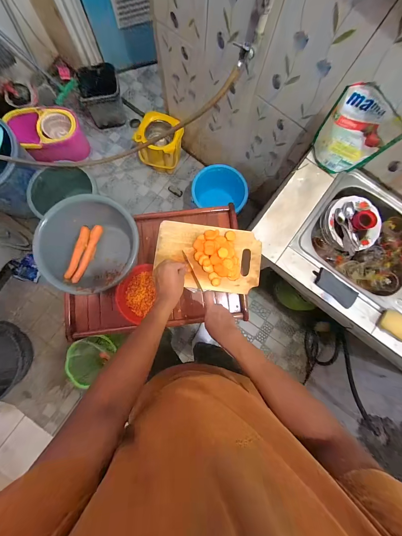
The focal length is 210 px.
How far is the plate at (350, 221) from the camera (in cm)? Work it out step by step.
Edges: (319, 225), (381, 225)
True size ≈ 23.3 cm
Size in pixels = 381 - 319 = 62 px
Depth = focal length * true size / size in pixels = 210 * 23.3 / 62 = 78.9 cm
